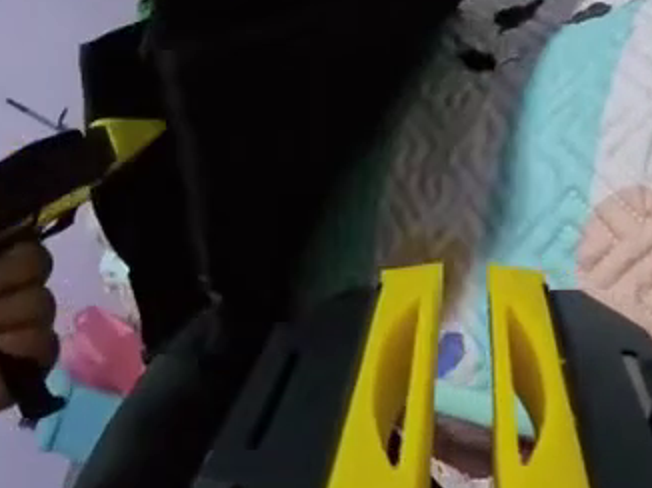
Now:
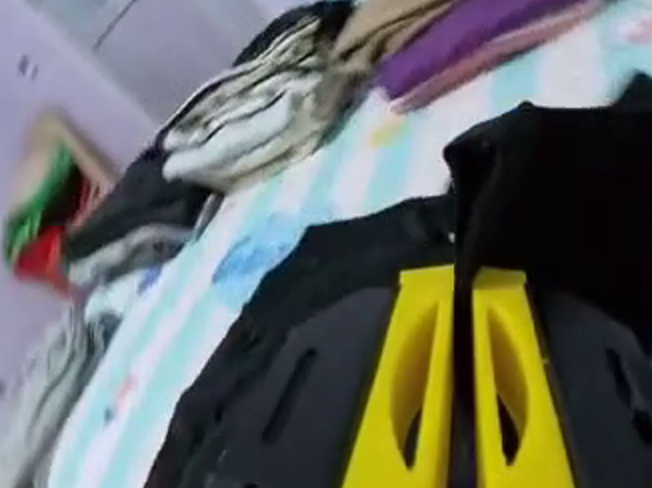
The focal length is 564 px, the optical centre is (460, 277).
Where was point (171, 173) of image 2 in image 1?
out of view
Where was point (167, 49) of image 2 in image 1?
out of view
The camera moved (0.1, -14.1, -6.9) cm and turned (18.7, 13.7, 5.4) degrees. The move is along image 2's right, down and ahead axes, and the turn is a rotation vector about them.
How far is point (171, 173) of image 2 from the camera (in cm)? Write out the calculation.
Same point in image 1: out of view, so can't triangulate
Depth by eye ≈ 93.8 cm
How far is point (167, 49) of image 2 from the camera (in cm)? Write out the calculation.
Same point in image 1: out of view, so can't triangulate
Depth by eye ≈ 206.7 cm
